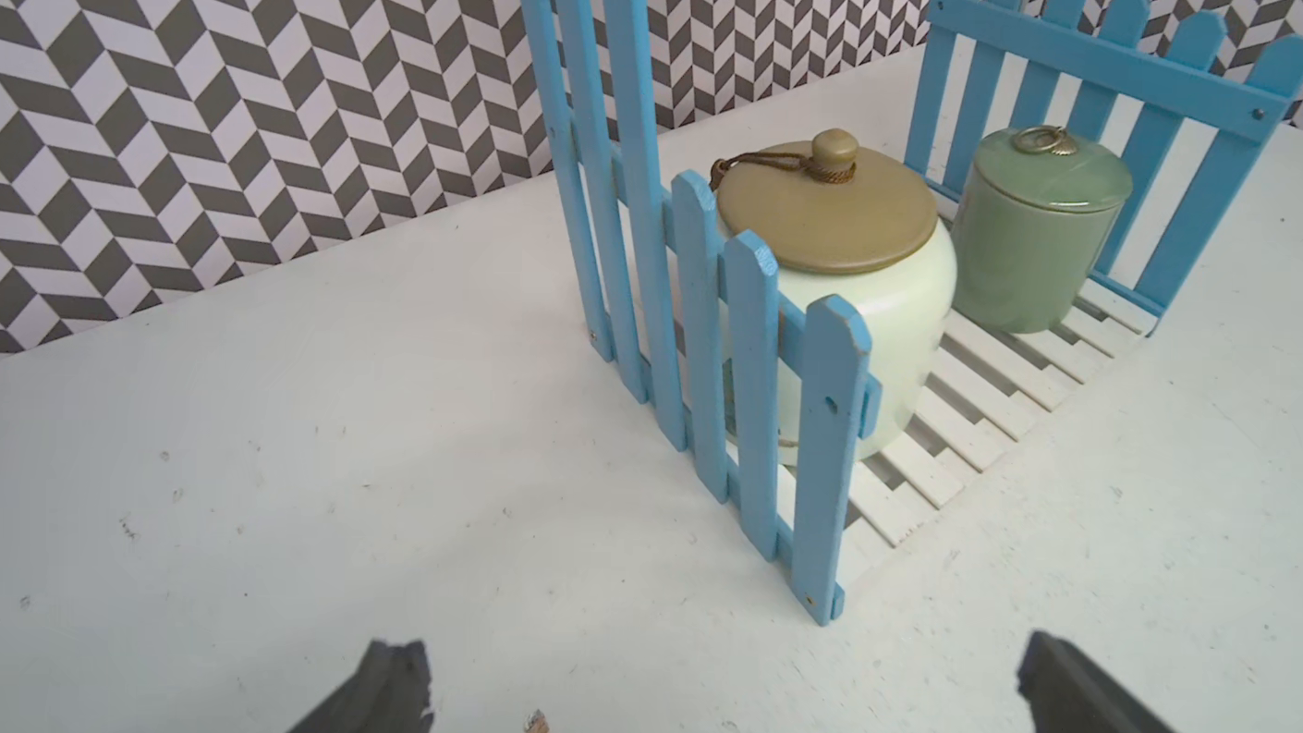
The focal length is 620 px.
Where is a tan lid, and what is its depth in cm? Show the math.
Location: (840, 224)
Edges: (808, 142), (846, 272)
Apparent size = √((846 − 808)² + (272 − 142)²) = 135 px
Real size ≈ 6.1 cm
Distance = focal length × real size / apparent size = 620 × 6.1 / 135 = 28.0 cm
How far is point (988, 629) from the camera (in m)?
0.266
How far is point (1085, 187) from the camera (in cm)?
32.7
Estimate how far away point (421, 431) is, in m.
0.350
